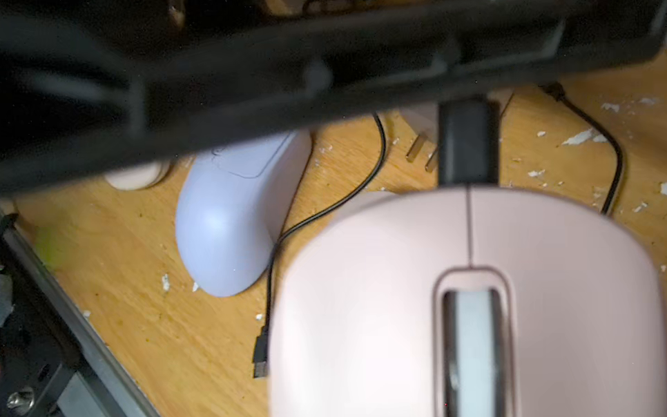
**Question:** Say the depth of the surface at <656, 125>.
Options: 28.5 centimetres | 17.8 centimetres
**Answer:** 17.8 centimetres

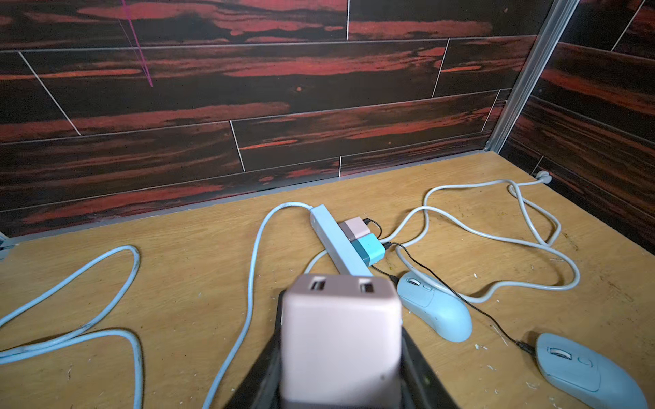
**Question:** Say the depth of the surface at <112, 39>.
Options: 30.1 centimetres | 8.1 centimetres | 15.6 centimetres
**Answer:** 30.1 centimetres

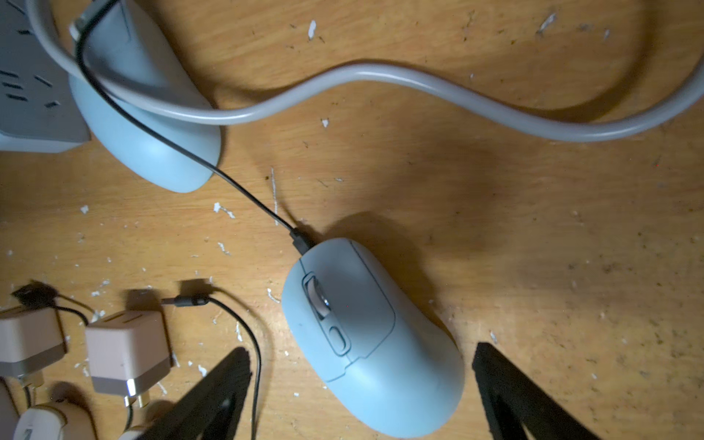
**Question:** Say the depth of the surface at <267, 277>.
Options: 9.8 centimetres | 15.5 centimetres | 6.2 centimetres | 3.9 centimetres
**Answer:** 15.5 centimetres

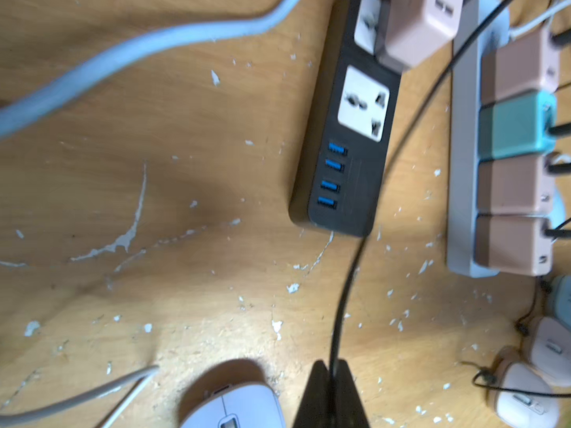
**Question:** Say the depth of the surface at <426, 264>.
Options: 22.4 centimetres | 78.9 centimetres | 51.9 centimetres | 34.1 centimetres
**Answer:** 22.4 centimetres

